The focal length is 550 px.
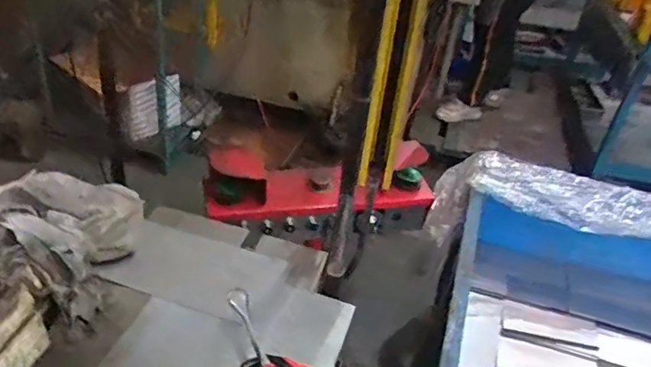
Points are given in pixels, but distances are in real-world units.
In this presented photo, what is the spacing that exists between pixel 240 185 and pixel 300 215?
0.565 ft

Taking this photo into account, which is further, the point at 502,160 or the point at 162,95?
the point at 162,95

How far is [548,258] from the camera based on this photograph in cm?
169.5

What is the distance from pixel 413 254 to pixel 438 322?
9.66 inches

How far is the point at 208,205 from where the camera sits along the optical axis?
4.267 feet

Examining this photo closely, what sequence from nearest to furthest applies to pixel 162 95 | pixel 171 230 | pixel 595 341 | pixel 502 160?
pixel 171 230
pixel 595 341
pixel 502 160
pixel 162 95

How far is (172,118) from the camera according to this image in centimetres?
262.5

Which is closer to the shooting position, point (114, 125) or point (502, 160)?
point (502, 160)

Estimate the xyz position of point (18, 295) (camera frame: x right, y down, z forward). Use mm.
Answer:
(-291, 106, 523)

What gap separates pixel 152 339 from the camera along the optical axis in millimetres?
680

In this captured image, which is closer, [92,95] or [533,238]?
[533,238]

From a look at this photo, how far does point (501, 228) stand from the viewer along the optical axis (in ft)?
5.494

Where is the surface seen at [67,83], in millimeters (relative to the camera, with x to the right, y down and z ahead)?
(-1243, -481, 2658)

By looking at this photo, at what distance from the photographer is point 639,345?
62.76 inches

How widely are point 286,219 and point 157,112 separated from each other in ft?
4.875

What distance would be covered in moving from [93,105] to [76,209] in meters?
2.091

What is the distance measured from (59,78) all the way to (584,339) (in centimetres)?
245.7

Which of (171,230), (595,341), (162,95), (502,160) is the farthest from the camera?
(162,95)

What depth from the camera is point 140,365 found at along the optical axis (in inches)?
25.66

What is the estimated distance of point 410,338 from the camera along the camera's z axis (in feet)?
6.042

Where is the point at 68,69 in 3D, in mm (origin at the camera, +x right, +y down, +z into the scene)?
(-1196, -528, 2565)

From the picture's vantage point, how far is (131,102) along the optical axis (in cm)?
257.3

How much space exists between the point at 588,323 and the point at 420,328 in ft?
1.664
